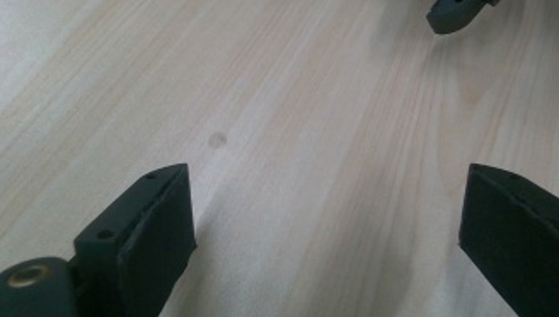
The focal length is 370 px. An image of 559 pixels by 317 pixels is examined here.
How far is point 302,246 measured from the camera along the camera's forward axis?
0.12 metres

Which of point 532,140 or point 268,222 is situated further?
point 532,140

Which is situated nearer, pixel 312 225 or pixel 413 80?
pixel 312 225

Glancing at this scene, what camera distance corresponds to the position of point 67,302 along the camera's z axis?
0.06 metres

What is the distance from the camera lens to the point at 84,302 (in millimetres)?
64

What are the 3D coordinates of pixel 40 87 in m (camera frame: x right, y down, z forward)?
(-0.086, -0.025, 0.135)

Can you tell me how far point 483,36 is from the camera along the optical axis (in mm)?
169

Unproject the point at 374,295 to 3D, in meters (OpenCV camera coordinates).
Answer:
(0.029, 0.042, 0.111)

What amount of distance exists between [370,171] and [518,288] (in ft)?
0.21

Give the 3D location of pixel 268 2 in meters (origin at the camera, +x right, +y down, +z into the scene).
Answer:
(-0.005, -0.070, 0.166)

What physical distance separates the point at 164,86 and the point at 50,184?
5.1 cm

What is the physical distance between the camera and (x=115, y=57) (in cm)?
14.4

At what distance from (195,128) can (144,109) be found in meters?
0.02

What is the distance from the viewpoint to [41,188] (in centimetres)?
11.8

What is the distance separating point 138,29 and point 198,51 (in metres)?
0.03

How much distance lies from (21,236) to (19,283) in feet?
0.20

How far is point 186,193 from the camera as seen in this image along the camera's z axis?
0.09 meters

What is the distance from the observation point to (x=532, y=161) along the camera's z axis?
0.456ft

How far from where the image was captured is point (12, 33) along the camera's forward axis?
0.15 meters

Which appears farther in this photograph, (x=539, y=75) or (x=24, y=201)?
(x=539, y=75)

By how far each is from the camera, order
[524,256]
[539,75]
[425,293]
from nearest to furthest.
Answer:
[524,256] → [425,293] → [539,75]

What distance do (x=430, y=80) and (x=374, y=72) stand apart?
24 mm

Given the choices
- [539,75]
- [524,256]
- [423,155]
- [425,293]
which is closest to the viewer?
[524,256]
